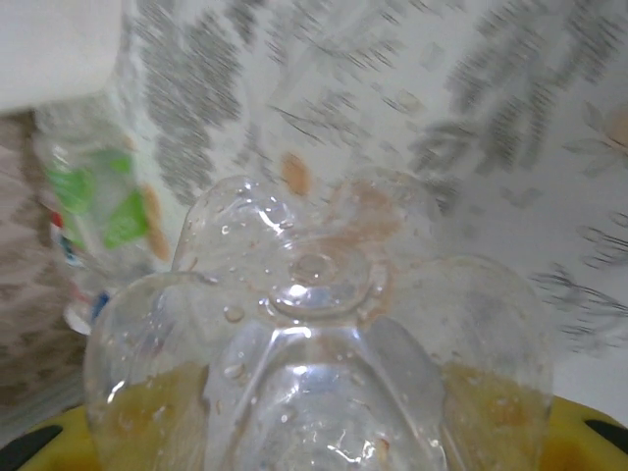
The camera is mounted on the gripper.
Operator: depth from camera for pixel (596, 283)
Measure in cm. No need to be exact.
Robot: roughly 12 centimeters
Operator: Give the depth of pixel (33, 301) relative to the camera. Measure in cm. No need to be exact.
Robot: roughly 65 centimeters
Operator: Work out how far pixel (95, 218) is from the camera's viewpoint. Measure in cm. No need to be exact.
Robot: roughly 31 centimeters
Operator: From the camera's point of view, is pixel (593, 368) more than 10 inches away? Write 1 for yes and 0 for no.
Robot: 0
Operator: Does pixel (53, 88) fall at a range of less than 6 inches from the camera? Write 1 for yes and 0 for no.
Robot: 0
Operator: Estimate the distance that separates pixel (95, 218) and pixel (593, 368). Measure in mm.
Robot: roughly 334 millimeters
